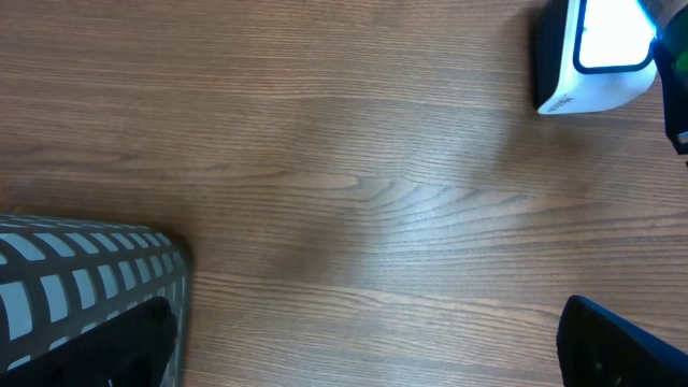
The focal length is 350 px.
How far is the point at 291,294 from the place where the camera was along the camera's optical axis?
0.389m

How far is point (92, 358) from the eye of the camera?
6.4 centimetres

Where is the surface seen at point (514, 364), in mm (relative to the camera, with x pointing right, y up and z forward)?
(185, -186, 379)

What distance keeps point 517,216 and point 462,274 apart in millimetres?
88

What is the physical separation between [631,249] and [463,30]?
30.3 cm

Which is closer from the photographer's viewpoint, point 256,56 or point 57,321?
point 57,321

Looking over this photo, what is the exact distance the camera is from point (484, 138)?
385mm

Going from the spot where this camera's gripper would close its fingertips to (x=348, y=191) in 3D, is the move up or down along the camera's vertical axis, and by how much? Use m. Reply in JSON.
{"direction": "up", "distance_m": 0.037}

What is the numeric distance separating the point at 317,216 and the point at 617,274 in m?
0.334

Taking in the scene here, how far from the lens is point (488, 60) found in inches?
15.20

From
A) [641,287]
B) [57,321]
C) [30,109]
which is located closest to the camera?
[57,321]

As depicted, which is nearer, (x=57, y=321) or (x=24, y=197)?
(x=57, y=321)

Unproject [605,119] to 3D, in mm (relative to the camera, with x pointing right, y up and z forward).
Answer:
(287, 82, 380)

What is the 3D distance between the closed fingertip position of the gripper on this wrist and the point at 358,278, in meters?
0.298

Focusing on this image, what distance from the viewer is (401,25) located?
391 millimetres

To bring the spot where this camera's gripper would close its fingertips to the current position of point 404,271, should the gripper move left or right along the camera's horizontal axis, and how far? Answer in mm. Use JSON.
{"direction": "right", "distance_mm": 67}

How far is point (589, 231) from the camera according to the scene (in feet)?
1.242

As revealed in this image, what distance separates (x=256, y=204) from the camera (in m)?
0.392

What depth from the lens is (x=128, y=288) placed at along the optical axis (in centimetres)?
24.3

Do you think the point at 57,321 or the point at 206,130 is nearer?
the point at 57,321

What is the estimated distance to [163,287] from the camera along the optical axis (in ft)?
0.983

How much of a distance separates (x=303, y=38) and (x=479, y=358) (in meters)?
0.407

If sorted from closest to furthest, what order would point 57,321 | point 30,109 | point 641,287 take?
point 57,321
point 641,287
point 30,109

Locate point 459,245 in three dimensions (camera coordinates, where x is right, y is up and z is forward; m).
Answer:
(0.126, -0.056, 0.383)

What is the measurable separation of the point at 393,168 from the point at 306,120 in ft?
0.363

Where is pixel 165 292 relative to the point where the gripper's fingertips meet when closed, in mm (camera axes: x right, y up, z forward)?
(-156, -52, 207)

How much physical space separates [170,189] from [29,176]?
0.553 feet
